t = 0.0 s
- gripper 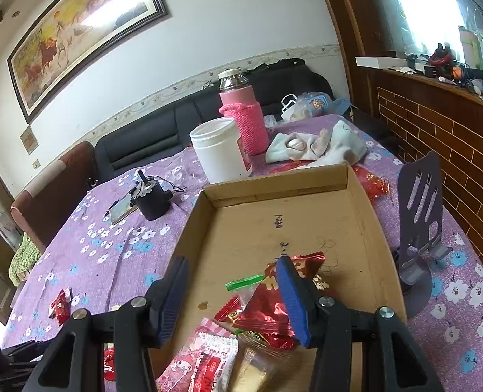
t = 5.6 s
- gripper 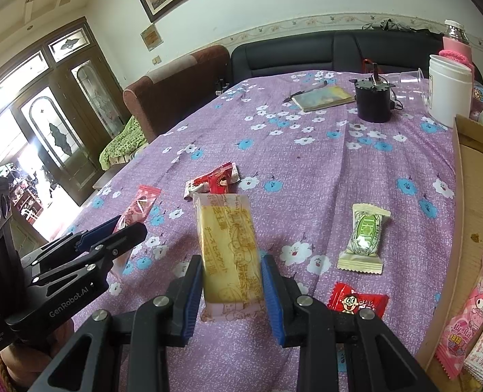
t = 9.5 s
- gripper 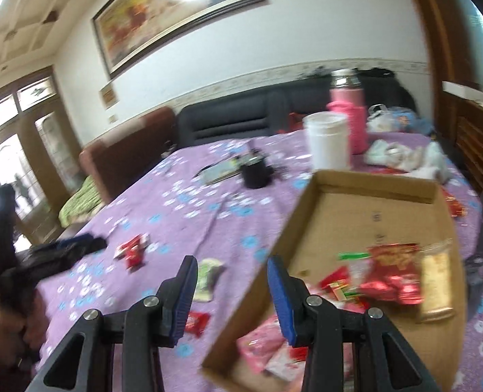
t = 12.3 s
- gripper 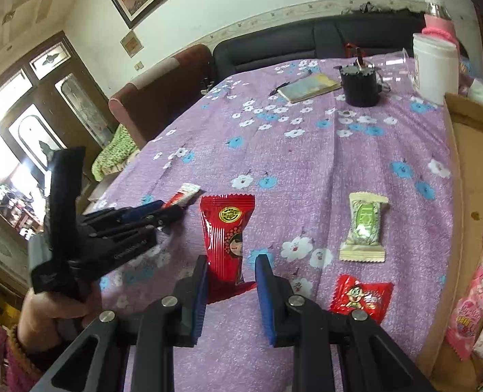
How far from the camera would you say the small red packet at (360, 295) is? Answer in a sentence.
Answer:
The distance from the camera to the small red packet at (360, 295) is 10.6 cm.
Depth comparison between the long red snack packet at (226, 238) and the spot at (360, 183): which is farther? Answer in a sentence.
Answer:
Of the long red snack packet at (226, 238) and the spot at (360, 183), the more distant from the viewpoint is the spot at (360, 183).
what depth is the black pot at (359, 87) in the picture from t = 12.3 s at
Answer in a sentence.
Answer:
From the lens, the black pot at (359, 87) in the picture from t = 12.3 s is about 24.0 cm away.
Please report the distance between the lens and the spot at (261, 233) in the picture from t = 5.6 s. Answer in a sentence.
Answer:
Seen from the camera, the spot at (261, 233) in the picture from t = 5.6 s lies at a depth of 18.8 cm.
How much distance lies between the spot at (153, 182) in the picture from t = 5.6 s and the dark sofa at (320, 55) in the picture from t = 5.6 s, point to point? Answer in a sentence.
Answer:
The segment joining the spot at (153, 182) in the picture from t = 5.6 s and the dark sofa at (320, 55) in the picture from t = 5.6 s has a length of 130.6 cm.
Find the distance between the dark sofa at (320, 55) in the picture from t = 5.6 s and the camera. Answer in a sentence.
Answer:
The dark sofa at (320, 55) in the picture from t = 5.6 s has a depth from the camera of 104.6 cm.
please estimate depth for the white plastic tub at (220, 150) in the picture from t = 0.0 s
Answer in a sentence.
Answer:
Along the camera's viewing axis, the white plastic tub at (220, 150) in the picture from t = 0.0 s is 33.1 cm out.
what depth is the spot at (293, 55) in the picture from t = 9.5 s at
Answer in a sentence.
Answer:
Measured from the camera, the spot at (293, 55) in the picture from t = 9.5 s is 127.8 cm away.
